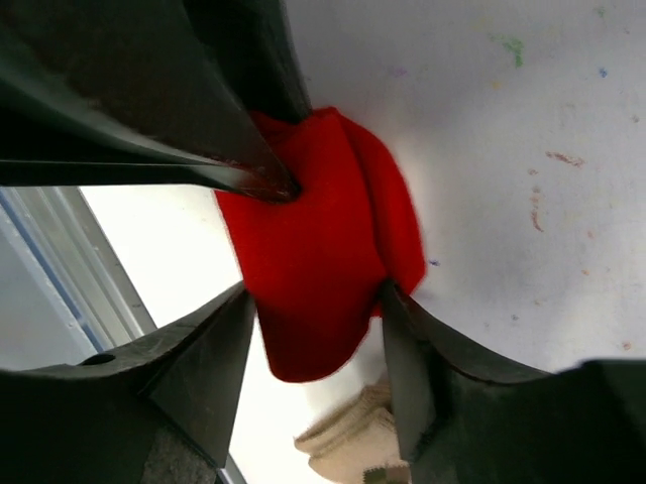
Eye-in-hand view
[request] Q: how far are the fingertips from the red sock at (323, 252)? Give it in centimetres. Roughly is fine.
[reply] The distance separating the red sock at (323, 252) from the fingertips is 3 centimetres.
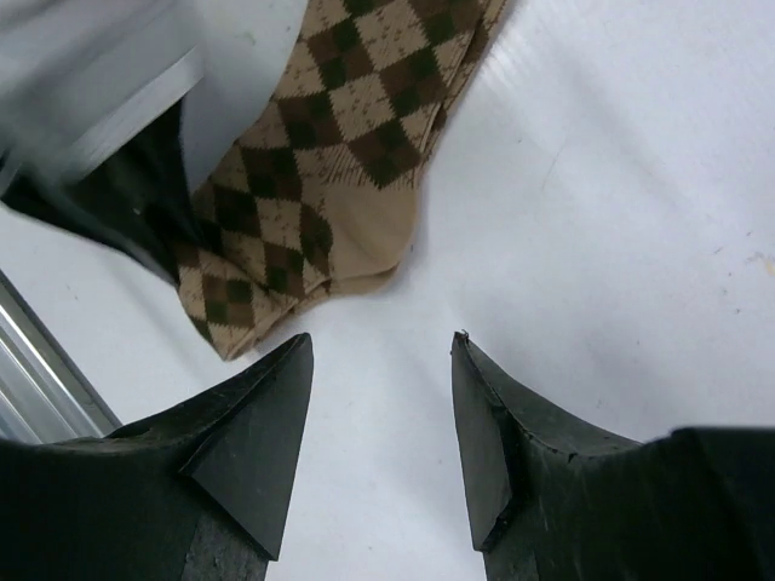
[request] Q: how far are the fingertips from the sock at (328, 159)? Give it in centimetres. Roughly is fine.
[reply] The distance separating the sock at (328, 159) from the fingertips is 11 centimetres.
